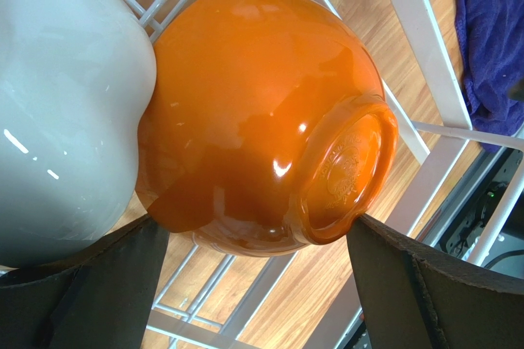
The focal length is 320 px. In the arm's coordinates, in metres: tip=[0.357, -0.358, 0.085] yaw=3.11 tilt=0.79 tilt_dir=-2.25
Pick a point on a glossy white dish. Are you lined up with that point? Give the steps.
Glossy white dish: pixel (31, 123)
Going straight down, the gripper lands at: (201, 181)
Gap right in the picture ≈ -0.078 m
Gap up in the picture ≈ 0.052 m
Picture right, in the arm's axes = (cos(yaw), sin(yaw)) = (cos(3.11), sin(3.11)) = (-1.000, 0.032)
Picture up, in the arm's axes = (-sin(yaw), cos(yaw)) = (-0.032, -1.000)
Move = gap right × picture right + gap up × picture up = -0.078 × (-1.000, 0.032) + 0.052 × (-0.032, -1.000) = (0.076, -0.054) m
Target = tip + move = (0.357, -0.358) + (0.076, -0.054) = (0.433, -0.412) m
Distance to move = √(0.076² + (-0.054)²) = 0.093 m
Lined up (within 0.02 m)? 0.093 ≥ 0.02, so no
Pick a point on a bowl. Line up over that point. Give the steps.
Bowl: pixel (249, 123)
Going straight down, the gripper lands at: (201, 181)
Gap right in the picture ≈ -0.027 m (as if seen from straight overhead; perspective puts the point's pixel right of the landing spot)
Gap up in the picture ≈ 0.048 m
Picture right, in the arm's axes = (cos(yaw), sin(yaw)) = (cos(3.11), sin(3.11)) = (-1.000, 0.032)
Picture up, in the arm's axes = (-sin(yaw), cos(yaw)) = (-0.032, -1.000)
Move = gap right × picture right + gap up × picture up = -0.027 × (-1.000, 0.032) + 0.048 × (-0.032, -1.000) = (0.025, -0.049) m
Target = tip + move = (0.357, -0.358) + (0.025, -0.049) = (0.382, -0.407) m
Distance to move = √(0.025² + (-0.049)²) = 0.055 m
Lined up before moving (within 0.02 m)? 0.055 ≥ 0.02, so no
